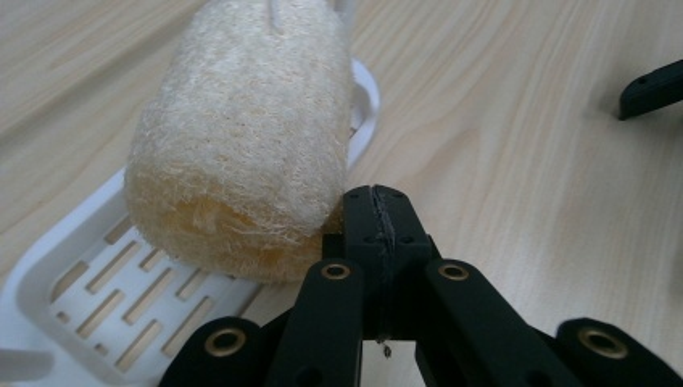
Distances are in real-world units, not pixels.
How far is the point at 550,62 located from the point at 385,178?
13.6 centimetres

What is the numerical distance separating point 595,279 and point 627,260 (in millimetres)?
21

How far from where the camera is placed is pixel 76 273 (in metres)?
0.125

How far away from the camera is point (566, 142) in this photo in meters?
0.180

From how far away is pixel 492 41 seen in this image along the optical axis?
8.31 inches

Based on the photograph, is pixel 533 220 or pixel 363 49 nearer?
pixel 533 220

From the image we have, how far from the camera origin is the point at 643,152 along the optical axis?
0.182 meters

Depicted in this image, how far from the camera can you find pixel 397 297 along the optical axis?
78mm

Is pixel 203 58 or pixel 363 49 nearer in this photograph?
pixel 203 58

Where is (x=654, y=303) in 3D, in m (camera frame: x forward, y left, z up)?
(0.145, -0.132, -0.046)

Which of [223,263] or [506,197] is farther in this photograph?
[506,197]

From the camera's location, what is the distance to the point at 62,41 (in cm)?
17.7

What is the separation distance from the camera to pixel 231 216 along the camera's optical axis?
9.1cm

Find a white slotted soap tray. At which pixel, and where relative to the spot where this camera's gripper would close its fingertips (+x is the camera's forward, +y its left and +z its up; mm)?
(99, 282), offset (12, 98, -26)

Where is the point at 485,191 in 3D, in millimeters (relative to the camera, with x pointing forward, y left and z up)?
(161, -68, 1)

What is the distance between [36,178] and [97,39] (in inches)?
3.24

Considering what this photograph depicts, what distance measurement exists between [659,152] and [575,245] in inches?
3.33

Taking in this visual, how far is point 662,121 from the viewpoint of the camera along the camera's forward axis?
7.62 inches
